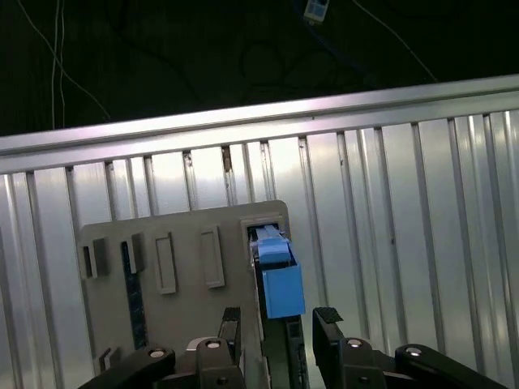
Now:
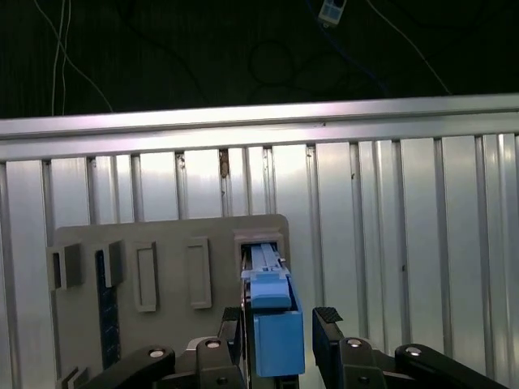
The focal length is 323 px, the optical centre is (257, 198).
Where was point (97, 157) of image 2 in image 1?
[114, 161]
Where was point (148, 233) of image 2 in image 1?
[164, 225]
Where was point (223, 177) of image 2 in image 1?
[226, 171]
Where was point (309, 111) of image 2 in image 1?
[299, 107]
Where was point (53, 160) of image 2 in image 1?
[75, 167]
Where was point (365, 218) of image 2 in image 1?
[355, 199]
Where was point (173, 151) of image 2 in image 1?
[180, 151]
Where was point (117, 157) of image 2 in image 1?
[132, 160]
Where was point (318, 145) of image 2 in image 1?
[309, 137]
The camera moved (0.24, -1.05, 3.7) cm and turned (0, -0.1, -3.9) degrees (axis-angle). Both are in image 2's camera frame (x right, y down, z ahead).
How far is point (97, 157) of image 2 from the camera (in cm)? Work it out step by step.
Same point in image 1: (114, 161)
Lens distortion: small
Without the rotation = (114, 161) rotated by (0, 0.1, 3.9) degrees = (118, 151)
Shift in x = 118 - 97 = 21 px
Pixels from centre = 118 - 257 = -139 px
Depth = (focal length · move right - pixels from centre · move ahead) / shift = (323 · 0.24 - (-139) · 3.7) / 21 = (77.52 - (-514.3)) / 21 = 591.82 / 21 = 28.2 cm
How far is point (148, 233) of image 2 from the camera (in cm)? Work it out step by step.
Same point in image 1: (164, 225)
Lens distortion: small
Without the rotation = (164, 225) rotated by (0, 0.1, 3.9) degrees = (163, 219)
Shift in x = 163 - 148 = 15 px
Pixels from centre = 163 - 257 = -94 px
Depth = (focal length · move right - pixels from centre · move ahead) / shift = (323 · 0.24 - (-94) · 3.7) / 15 = (77.52 - (-347.8)) / 15 = 425.32 / 15 = 28.4 cm
